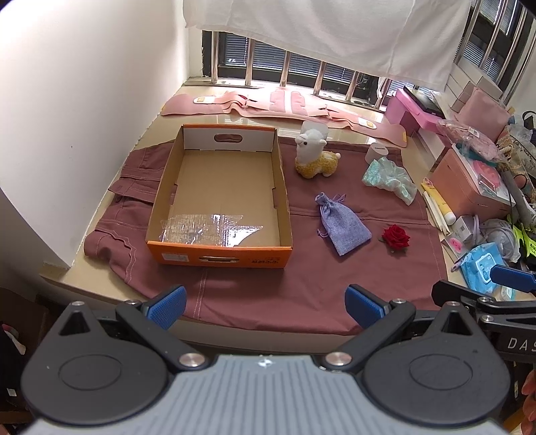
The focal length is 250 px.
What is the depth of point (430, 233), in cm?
52.2
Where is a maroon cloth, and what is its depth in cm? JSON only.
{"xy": [302, 296], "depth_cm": 40.2}
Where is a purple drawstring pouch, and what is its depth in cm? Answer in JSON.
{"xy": [347, 231], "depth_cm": 45.7}
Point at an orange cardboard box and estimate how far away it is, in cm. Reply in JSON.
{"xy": [227, 216], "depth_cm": 48.0}
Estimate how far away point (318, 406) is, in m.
0.042
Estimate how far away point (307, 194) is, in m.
0.538
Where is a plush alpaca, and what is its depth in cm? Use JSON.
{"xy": [313, 160], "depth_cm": 53.3}
